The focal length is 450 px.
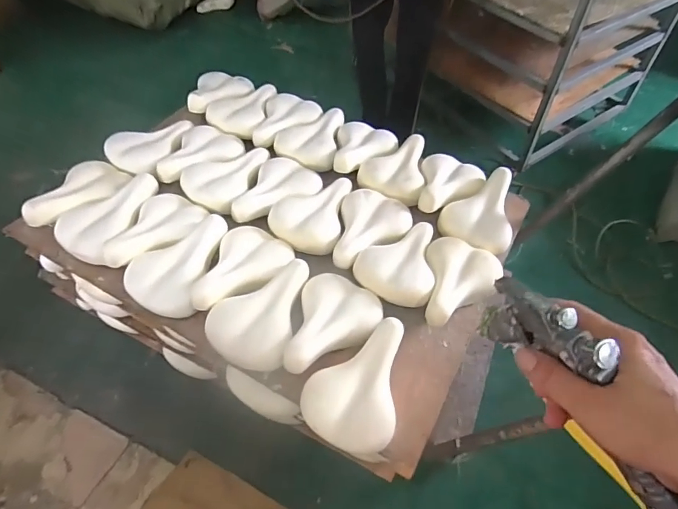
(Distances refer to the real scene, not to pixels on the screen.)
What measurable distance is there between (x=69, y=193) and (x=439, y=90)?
1.436m

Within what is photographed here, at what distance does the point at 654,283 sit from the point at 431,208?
35.09 inches

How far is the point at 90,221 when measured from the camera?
41.06 inches

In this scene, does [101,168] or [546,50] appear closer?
[101,168]

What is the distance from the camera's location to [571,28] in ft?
4.278

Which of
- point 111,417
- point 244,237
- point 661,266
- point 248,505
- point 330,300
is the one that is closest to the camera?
point 330,300

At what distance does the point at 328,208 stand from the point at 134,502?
0.881 meters

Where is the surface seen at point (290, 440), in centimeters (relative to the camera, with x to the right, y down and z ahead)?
(-12.8, 49.5, 121.3)

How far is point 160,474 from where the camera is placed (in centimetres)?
120.9

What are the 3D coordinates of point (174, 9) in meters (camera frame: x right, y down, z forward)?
(-0.886, -1.322, 2.484)

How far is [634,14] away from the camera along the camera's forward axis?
143.1 cm

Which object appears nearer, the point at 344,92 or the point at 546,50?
the point at 546,50

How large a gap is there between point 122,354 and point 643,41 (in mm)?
2121

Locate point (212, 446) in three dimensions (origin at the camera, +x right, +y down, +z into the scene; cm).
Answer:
(-34.1, 52.1, 124.7)

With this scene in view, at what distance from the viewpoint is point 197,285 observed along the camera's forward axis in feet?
3.044

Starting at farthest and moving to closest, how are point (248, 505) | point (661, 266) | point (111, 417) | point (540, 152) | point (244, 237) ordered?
1. point (540, 152)
2. point (661, 266)
3. point (111, 417)
4. point (248, 505)
5. point (244, 237)

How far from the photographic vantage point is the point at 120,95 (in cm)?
234.8

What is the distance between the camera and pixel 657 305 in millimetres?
1391

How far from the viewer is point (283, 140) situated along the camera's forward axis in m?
1.243

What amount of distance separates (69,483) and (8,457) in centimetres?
19.1

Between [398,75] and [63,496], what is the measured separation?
5.468ft

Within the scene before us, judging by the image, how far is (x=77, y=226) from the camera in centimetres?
103.7

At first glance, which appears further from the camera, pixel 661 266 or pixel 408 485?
pixel 661 266
